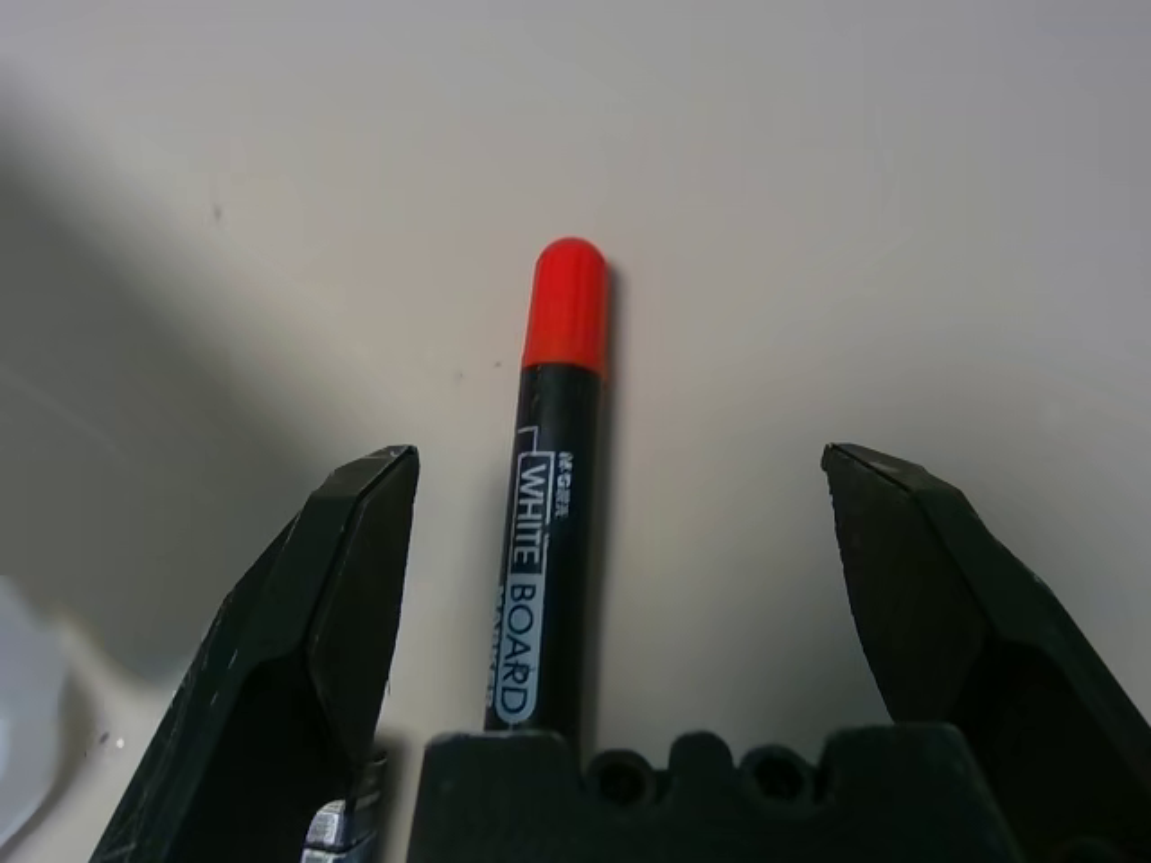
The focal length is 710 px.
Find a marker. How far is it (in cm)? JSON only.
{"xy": [536, 639], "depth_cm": 13.5}
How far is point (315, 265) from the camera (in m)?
0.176
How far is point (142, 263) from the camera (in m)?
0.181
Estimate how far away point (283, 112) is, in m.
0.190
